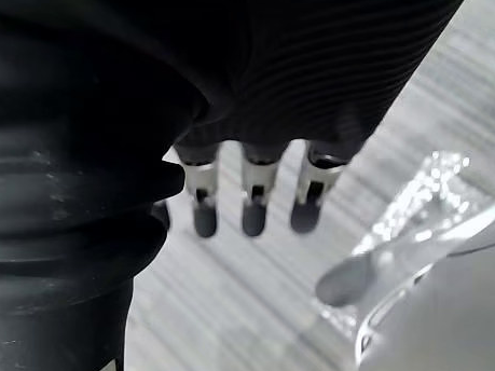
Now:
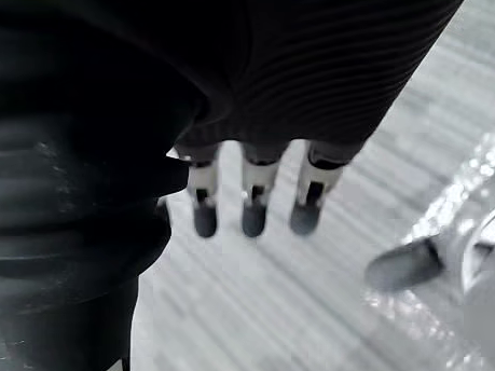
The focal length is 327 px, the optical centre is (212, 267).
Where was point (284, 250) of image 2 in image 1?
[238, 259]
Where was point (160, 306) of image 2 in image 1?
hidden
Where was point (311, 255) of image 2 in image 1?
[264, 265]
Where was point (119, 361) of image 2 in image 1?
on the gripper
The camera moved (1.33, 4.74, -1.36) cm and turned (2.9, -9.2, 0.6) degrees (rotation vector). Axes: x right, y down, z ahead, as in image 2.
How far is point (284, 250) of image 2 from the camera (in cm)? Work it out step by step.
In image 1: (238, 259)
Lens distortion: small
Without the rotation = (238, 259) rotated by (-2.9, 9.2, -0.6) degrees = (292, 275)
Shift in y = 275 − 250 = 25 px
Pixels from centre = 275 − 267 = 8 px
Depth = (focal length × move down − pixels from centre × move ahead) ÷ shift = (327 × 4.74 − 8 × (-1.36)) ÷ 25 = (1549.98 − (-10.88)) ÷ 25 = 1560.86 ÷ 25 = 62.4 cm
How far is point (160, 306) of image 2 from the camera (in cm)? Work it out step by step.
In image 1: hidden, so can't triangulate
Depth by eye ≈ 74.3 cm
